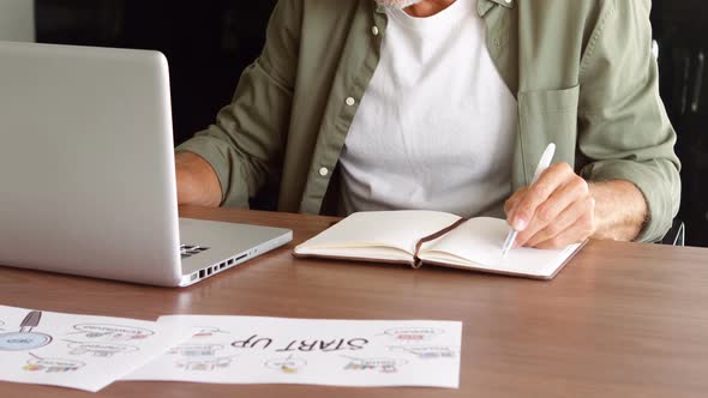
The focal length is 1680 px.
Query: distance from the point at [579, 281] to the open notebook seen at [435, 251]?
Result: 0.15 m
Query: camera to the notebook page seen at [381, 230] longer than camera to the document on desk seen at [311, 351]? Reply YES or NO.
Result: YES
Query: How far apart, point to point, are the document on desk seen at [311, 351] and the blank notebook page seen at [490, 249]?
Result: 0.32 m
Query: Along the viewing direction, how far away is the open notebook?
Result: 1.68 m
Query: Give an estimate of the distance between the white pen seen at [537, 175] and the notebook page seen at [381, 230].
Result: 0.17 m
